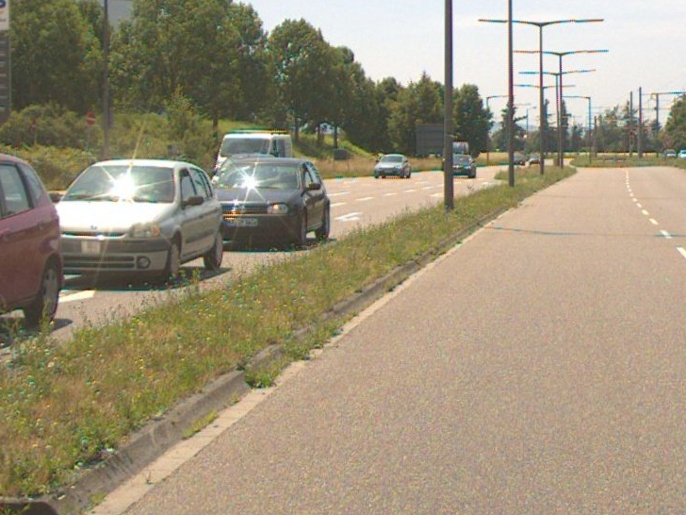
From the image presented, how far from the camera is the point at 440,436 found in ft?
28.0

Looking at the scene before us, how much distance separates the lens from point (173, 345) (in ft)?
36.2

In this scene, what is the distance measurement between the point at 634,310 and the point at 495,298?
203cm

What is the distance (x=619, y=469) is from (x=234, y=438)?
2221 mm

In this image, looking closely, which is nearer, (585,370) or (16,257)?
(585,370)

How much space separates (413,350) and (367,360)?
0.61 meters

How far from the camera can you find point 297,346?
1199cm

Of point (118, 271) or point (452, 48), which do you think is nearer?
point (118, 271)

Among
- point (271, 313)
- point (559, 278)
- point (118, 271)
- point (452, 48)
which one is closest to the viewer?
point (271, 313)

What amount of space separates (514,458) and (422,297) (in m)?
9.10

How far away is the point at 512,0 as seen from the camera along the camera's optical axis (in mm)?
60511

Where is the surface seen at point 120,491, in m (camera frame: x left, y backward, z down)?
(1.00, -7.25, 1.01)

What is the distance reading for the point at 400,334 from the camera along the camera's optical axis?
1342 centimetres

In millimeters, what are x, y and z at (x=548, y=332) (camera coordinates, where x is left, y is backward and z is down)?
(-1814, -13439, 641)

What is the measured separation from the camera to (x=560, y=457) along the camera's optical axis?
7.82m

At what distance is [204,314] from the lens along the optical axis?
12.6 m

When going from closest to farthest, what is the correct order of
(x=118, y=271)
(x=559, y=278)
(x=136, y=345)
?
(x=136, y=345), (x=118, y=271), (x=559, y=278)

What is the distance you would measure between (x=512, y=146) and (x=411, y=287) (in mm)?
43094

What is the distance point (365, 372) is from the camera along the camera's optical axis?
1109 cm

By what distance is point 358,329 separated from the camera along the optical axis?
45.1 feet

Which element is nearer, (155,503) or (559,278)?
(155,503)

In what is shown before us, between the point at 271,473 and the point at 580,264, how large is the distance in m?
14.9

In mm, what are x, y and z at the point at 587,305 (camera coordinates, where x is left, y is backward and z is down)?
(-2568, -15978, 487)
